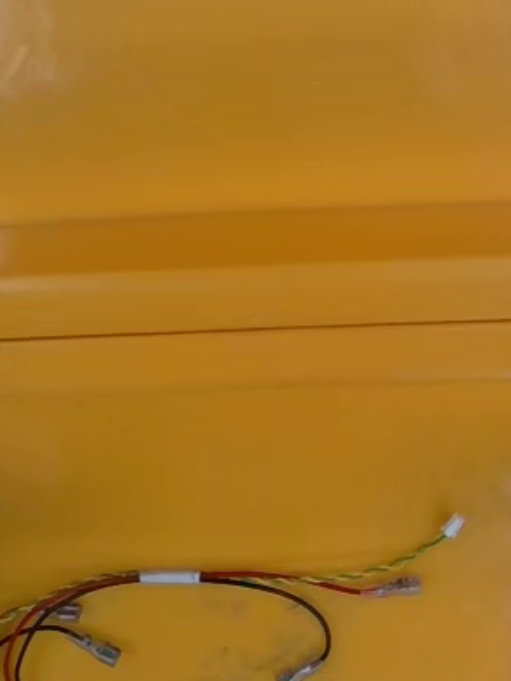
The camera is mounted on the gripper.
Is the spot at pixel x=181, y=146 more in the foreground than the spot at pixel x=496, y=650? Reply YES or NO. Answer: YES.
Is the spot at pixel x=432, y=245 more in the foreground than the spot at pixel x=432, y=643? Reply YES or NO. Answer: YES.
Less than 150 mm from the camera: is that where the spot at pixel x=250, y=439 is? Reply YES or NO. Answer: NO.
